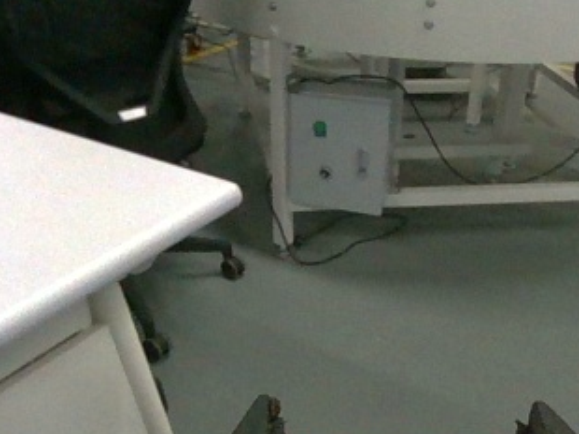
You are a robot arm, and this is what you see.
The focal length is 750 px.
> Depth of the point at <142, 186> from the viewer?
That's 0.782 m.
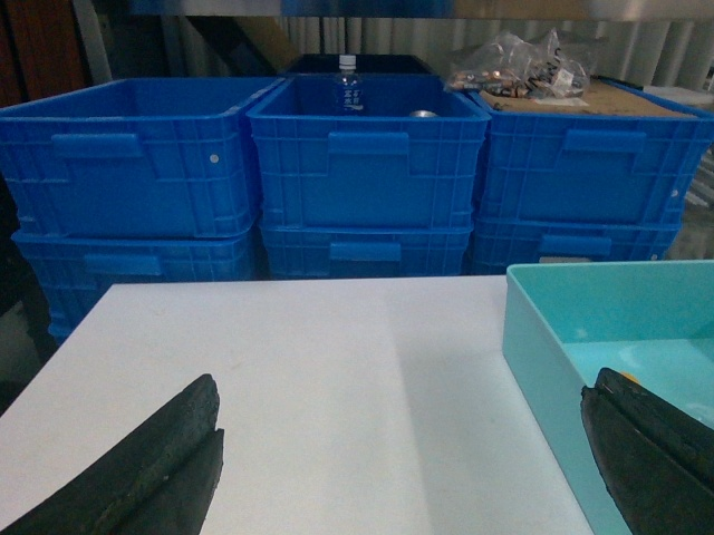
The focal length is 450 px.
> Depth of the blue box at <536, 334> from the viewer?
That's 0.394 m.
